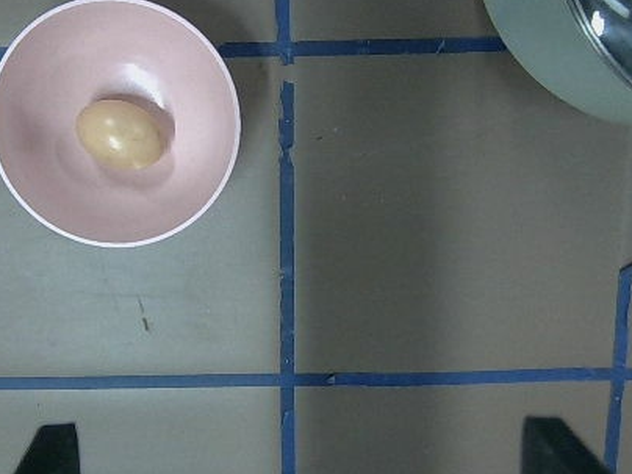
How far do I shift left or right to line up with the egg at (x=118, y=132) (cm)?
The sideways correction needed to align the end effector with the egg at (x=118, y=132) is 9 centimetres left.

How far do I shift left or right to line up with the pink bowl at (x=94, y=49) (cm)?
The sideways correction needed to align the end effector with the pink bowl at (x=94, y=49) is 11 centimetres left.

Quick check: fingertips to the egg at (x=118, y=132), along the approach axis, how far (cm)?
The along-axis distance from the fingertips to the egg at (x=118, y=132) works out to 30 centimetres.

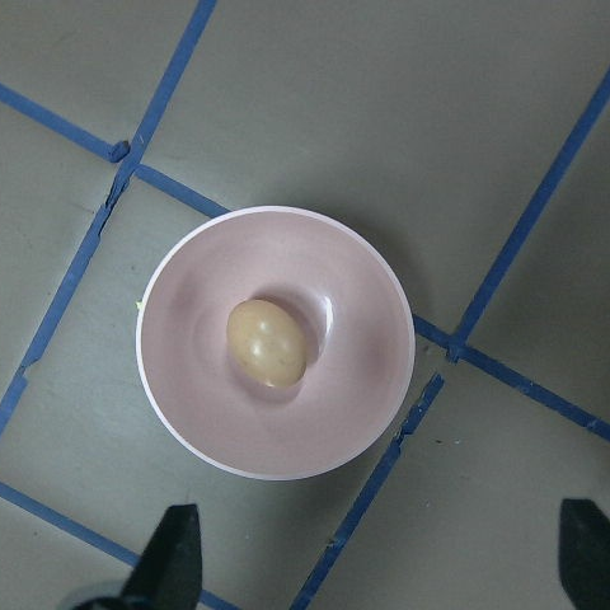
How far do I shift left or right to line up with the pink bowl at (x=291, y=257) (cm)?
The sideways correction needed to align the end effector with the pink bowl at (x=291, y=257) is 4 centimetres left.

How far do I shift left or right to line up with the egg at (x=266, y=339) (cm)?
The sideways correction needed to align the end effector with the egg at (x=266, y=339) is 5 centimetres left.

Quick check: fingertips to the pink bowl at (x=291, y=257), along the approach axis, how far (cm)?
The along-axis distance from the fingertips to the pink bowl at (x=291, y=257) works out to 21 centimetres.

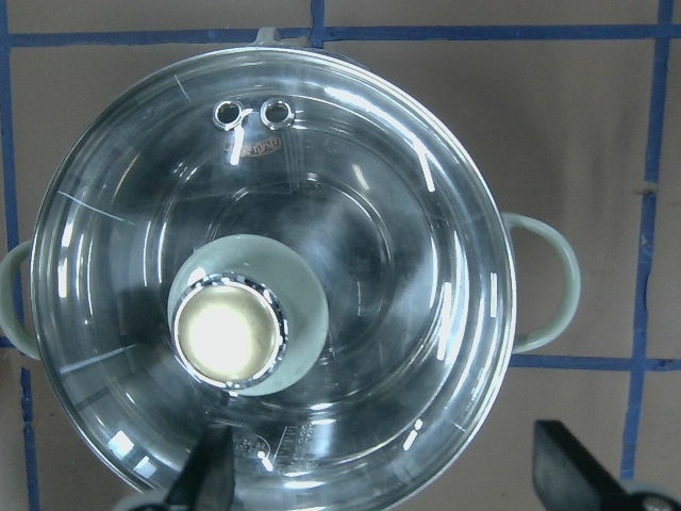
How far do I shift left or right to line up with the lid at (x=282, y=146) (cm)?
The sideways correction needed to align the end effector with the lid at (x=282, y=146) is 5 centimetres left.

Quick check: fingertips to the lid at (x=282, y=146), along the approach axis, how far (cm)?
The along-axis distance from the fingertips to the lid at (x=282, y=146) works out to 16 centimetres.

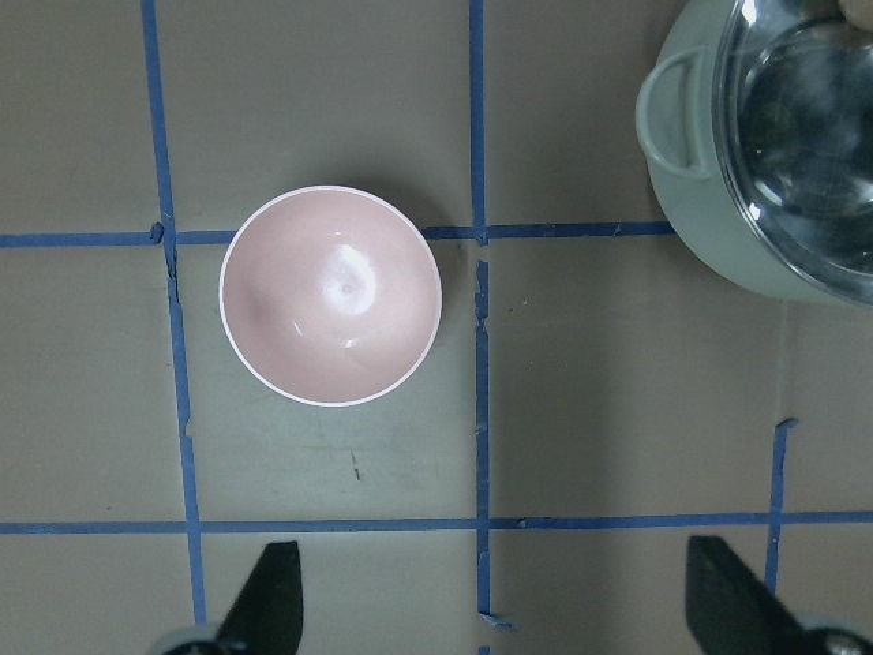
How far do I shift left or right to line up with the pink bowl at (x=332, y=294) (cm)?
The sideways correction needed to align the end effector with the pink bowl at (x=332, y=294) is 10 centimetres left.

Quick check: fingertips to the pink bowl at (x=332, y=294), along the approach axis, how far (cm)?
The along-axis distance from the fingertips to the pink bowl at (x=332, y=294) works out to 33 centimetres.

